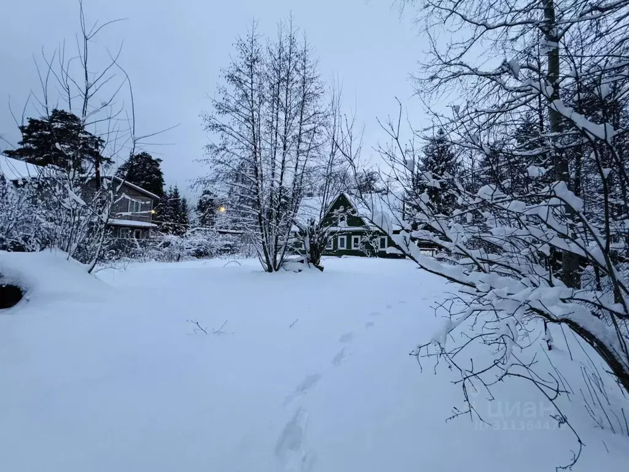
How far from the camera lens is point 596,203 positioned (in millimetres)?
2156

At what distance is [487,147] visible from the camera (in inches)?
75.9

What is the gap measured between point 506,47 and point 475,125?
4.85 ft

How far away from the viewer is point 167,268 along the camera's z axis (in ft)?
30.0

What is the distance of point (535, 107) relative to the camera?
2854 mm

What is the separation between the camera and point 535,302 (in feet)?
4.30

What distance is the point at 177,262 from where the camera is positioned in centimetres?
1189

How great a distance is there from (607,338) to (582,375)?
121 centimetres

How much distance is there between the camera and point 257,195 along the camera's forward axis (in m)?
8.20

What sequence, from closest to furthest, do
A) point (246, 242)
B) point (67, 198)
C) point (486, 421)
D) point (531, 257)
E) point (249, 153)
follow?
1. point (486, 421)
2. point (531, 257)
3. point (67, 198)
4. point (249, 153)
5. point (246, 242)

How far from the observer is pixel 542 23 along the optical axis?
2482 millimetres

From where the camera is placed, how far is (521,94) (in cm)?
263

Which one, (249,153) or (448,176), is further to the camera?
(249,153)

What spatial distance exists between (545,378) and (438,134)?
8.11 ft

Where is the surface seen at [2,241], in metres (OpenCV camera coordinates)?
(-8.52, 0.14, 7.30)

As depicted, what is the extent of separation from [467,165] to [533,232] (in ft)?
6.11

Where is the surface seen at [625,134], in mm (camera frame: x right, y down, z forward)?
(1929, -631, 1663)

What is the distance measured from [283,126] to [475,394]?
824 cm

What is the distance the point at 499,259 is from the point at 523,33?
9.04 feet

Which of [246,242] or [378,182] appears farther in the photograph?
[246,242]

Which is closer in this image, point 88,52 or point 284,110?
point 88,52

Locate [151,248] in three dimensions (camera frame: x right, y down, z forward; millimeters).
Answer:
(-9218, 712, 15133)

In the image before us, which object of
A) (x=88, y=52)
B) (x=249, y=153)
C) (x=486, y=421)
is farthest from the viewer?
(x=249, y=153)
